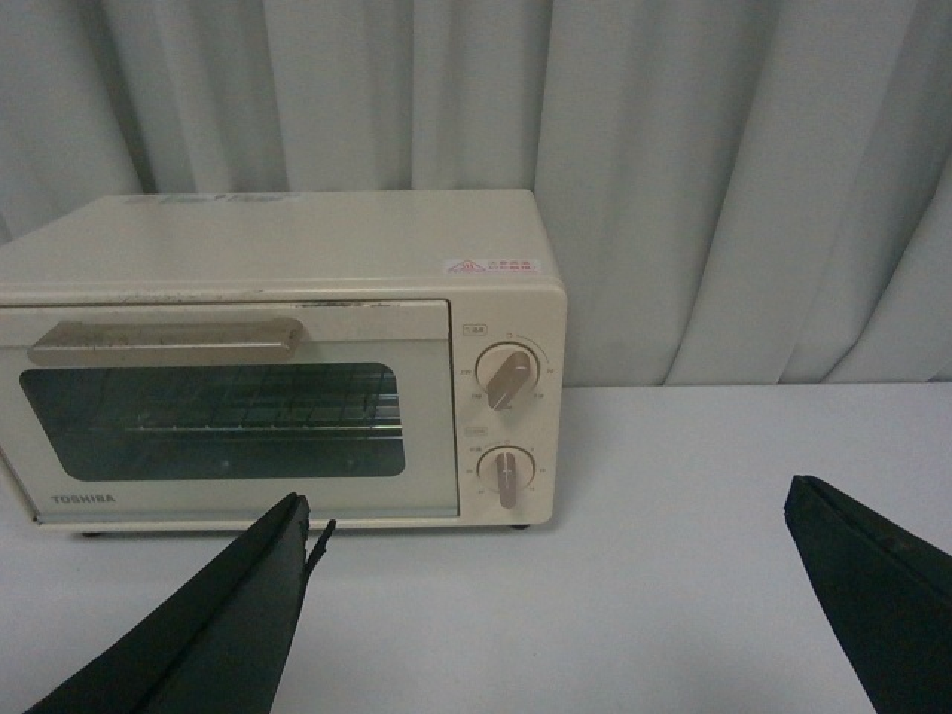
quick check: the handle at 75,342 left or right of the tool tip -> left
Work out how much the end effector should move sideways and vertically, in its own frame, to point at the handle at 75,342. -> Go 21 cm to the left and 7 cm down.
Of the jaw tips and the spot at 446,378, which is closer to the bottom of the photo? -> The jaw tips are closer to the bottom edge than the spot at 446,378.
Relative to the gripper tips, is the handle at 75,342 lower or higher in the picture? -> In the picture, the handle at 75,342 appears higher than the gripper tips.
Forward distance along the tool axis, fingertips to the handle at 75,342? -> 18 cm in the pointing direction.
